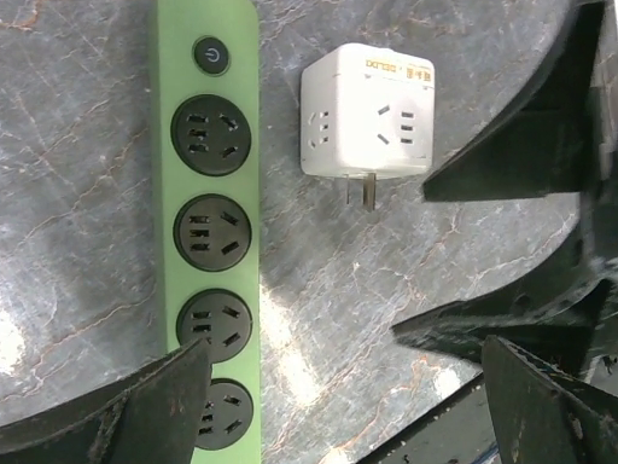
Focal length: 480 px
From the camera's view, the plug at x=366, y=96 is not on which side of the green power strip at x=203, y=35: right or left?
Left.
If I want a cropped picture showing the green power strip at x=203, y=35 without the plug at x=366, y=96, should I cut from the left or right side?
Right.
